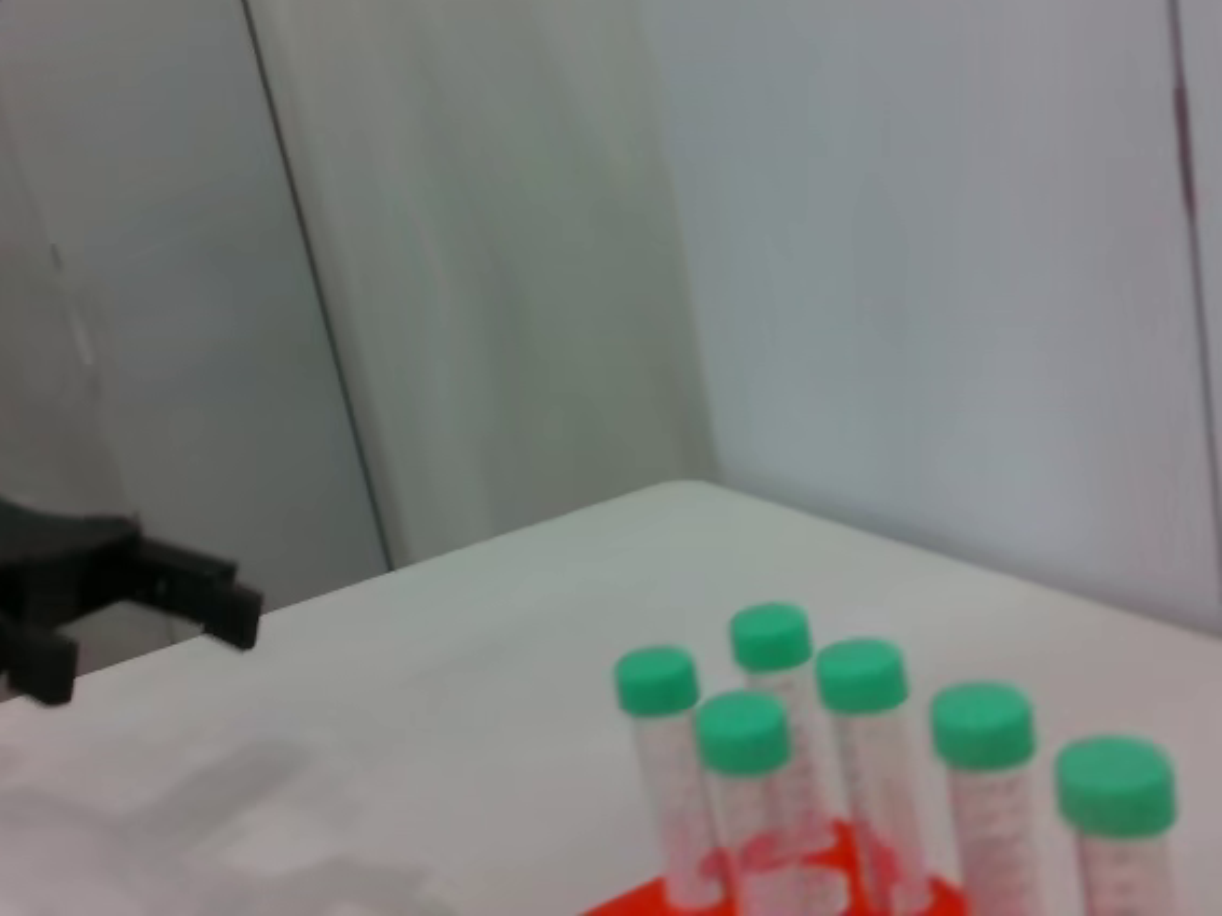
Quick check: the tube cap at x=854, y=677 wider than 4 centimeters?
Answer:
no
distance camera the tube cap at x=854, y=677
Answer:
310 millimeters
